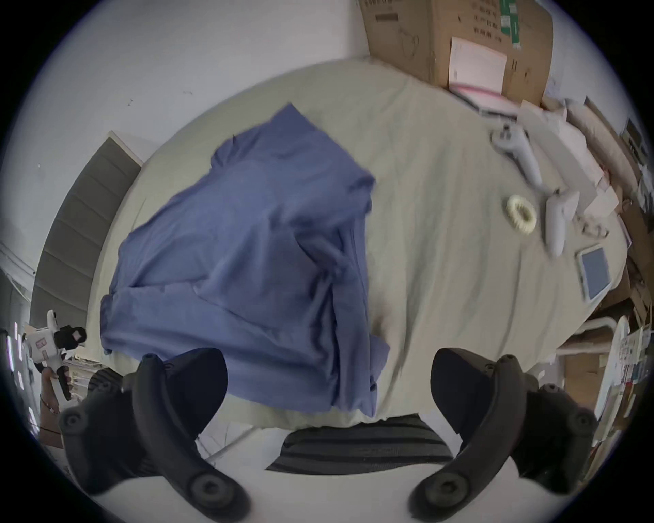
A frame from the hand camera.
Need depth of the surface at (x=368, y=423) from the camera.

136 millimeters

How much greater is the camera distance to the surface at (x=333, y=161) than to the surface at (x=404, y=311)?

92 millimeters

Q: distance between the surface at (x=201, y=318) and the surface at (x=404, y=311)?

236 millimeters

